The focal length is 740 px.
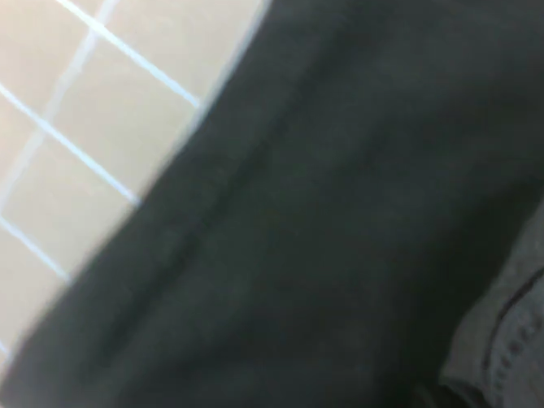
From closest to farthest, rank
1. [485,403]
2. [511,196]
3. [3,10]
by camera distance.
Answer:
[485,403]
[511,196]
[3,10]

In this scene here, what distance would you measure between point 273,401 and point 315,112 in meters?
0.07

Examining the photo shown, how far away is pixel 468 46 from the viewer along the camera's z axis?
0.556 feet

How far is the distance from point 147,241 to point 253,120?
0.04 metres

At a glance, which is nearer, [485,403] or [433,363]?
[485,403]

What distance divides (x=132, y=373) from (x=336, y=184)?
0.07 meters

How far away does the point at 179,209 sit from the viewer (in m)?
0.19

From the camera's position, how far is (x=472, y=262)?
6.56 inches

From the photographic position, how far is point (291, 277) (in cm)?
17.9

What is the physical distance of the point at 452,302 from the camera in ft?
0.55

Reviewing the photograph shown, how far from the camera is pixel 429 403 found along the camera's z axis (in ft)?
0.37

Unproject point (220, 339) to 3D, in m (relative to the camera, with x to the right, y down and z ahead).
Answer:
(-0.013, 0.034, 0.182)

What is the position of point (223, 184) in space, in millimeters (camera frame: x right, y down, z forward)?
(-12, -5, 186)

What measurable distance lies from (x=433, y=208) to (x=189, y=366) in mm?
71

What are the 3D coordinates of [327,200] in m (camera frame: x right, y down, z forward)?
(0.013, -0.001, 0.178)

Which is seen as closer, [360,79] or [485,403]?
[485,403]

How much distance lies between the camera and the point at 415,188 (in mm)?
171

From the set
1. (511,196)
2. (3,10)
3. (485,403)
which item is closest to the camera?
(485,403)

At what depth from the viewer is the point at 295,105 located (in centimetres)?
18.1

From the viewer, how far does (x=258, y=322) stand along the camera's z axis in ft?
0.59

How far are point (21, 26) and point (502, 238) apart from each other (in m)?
0.14

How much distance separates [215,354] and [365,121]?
0.07 meters
